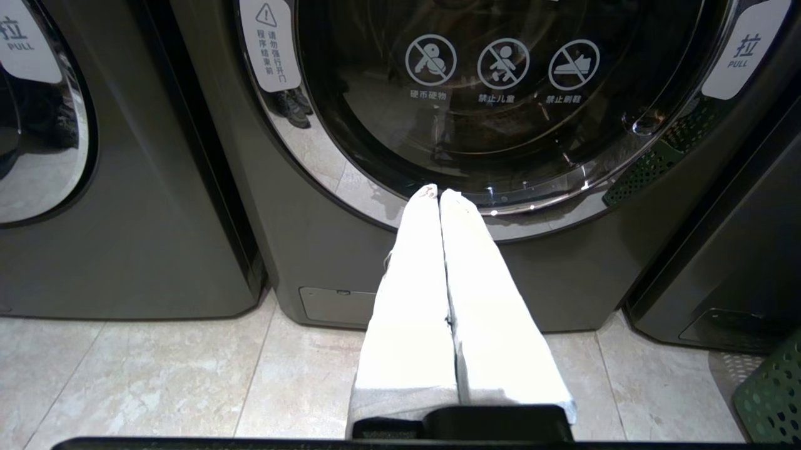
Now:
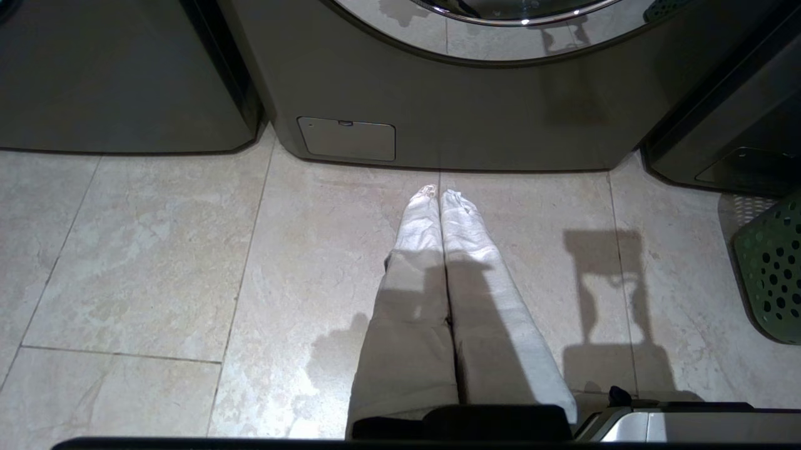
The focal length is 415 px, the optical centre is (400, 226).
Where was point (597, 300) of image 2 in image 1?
out of view
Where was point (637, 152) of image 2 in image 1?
[619, 312]
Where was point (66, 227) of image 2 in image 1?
[51, 398]
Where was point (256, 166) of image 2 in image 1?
[256, 331]
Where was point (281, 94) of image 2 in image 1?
[286, 267]
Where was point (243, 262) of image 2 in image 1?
[231, 435]
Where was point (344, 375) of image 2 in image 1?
out of view
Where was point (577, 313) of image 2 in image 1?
out of view
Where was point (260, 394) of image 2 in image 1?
out of view
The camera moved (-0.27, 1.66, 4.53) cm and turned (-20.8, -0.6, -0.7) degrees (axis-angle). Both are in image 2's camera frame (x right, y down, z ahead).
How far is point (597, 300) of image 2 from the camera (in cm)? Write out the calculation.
Same point in image 1: out of view, so can't triangulate
Depth by eye: about 69.4 cm
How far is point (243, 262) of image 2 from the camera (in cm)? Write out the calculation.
Same point in image 1: (231, 435)
Lens distortion: small
With the camera's turn undone = (231, 435) rotated by (20.8, 0.6, 0.7) degrees = (251, 267)
Parallax in x = 251 - 243 = 8 px, too small to triangulate
Depth by eye: about 72.3 cm
